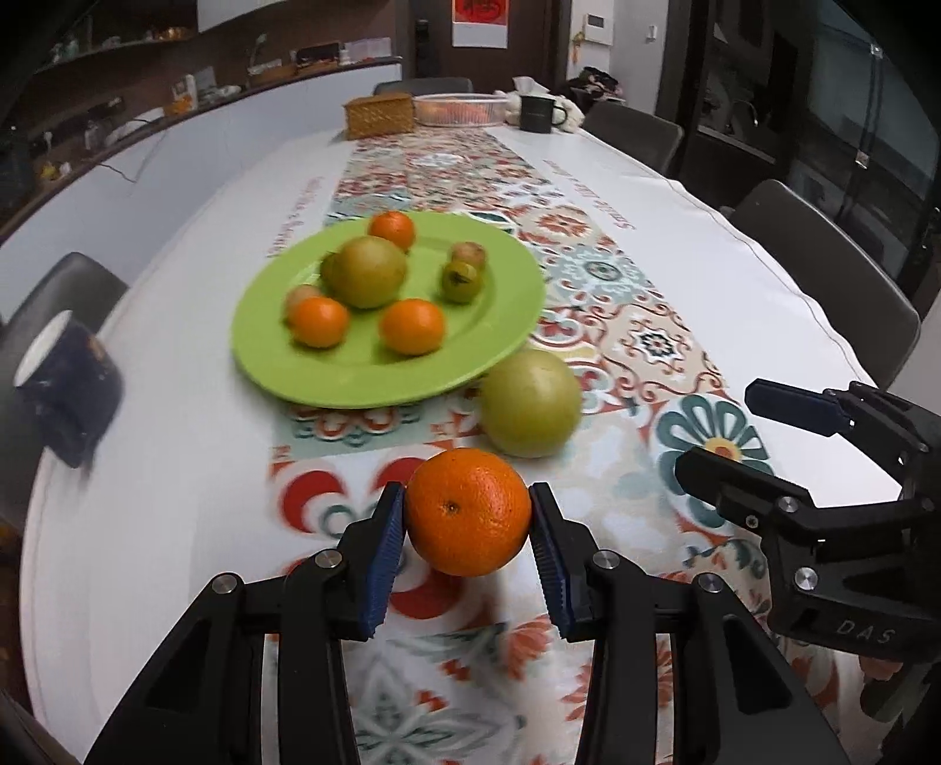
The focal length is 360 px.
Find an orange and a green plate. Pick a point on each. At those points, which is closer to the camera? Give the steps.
Orange: at (469, 508), depth ≈ 10.5 cm
Green plate: at (351, 375), depth ≈ 18.8 cm
Depths: 10.5 < 18.8
Closer: orange
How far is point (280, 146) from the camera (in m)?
0.734
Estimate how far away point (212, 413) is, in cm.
18.9
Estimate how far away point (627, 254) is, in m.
0.304
